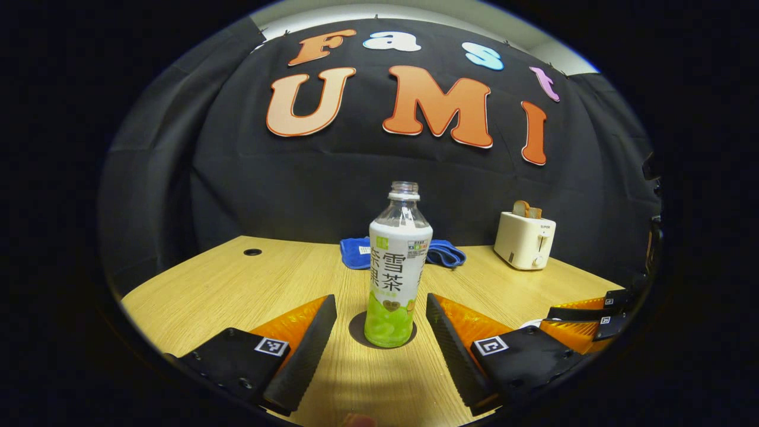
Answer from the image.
Operator: Measure the width of the bottle from the image. (Unit: m) Leave out the unit.
Robot: 0.046
Operator: Looking at this photo, is the bottle or the blue cloth located at (x=443, y=255) farther from where the picture was taken?
Robot: blue cloth
Operator: In the actual world, the bottle located at (x=399, y=229) is how far from the blue cloth located at (x=443, y=255) (m)? Leave out the unit.
Robot: 0.345
